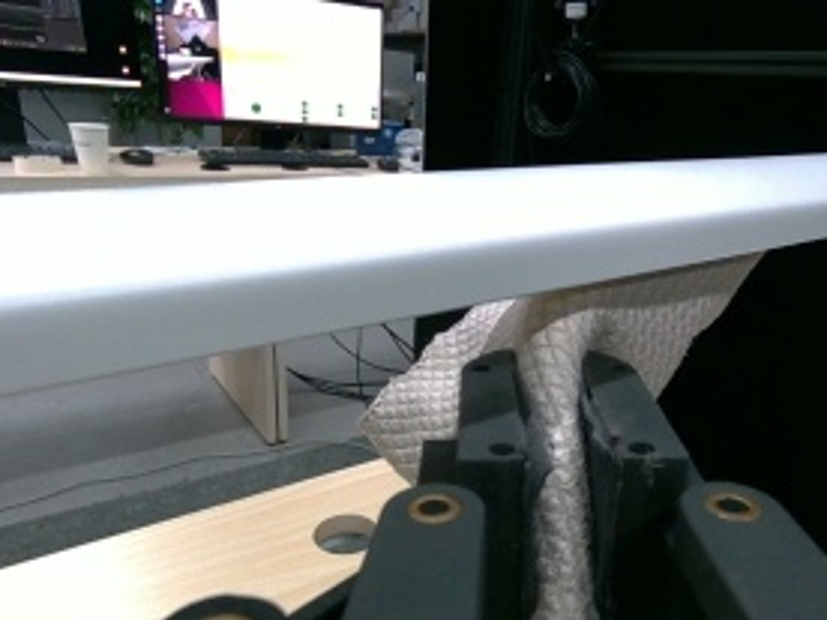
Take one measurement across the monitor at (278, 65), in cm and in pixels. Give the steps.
Real size ≈ 58.7 cm
Opposite edges: (160, 65), (382, 65)
Size in the image = 382 − 160 = 222 px
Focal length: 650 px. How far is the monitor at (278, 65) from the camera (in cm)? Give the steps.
Distance = focal length × real size / size in the image = 650 × 58.7 / 222 = 171.9 cm
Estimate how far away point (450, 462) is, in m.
0.084
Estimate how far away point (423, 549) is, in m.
0.063
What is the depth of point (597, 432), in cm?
8.4
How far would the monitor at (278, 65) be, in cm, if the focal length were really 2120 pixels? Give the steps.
Distance = focal length × real size / size in the image = 2120 × 58.7 / 222 = 560.6 cm
